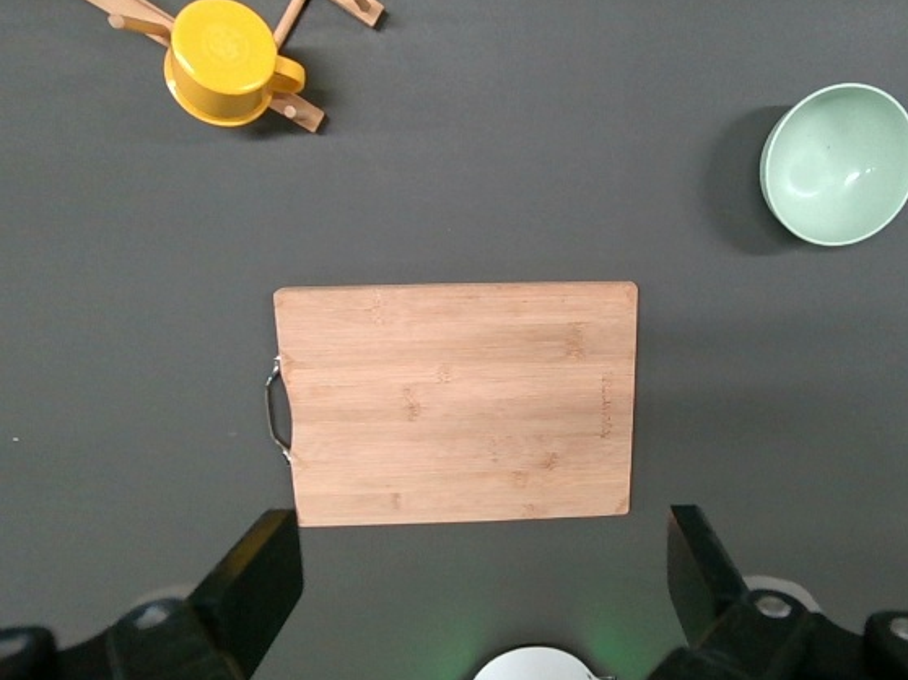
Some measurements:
Forward gap along the gripper's pointing direction between gripper tips and the cutting board at pixel (454,401)?
a. 435 millimeters b. 294 millimeters

a

For the cutting board at pixel (454,401), what's the left/right correction for the gripper?
a. left 58 millimeters b. right 58 millimeters

a

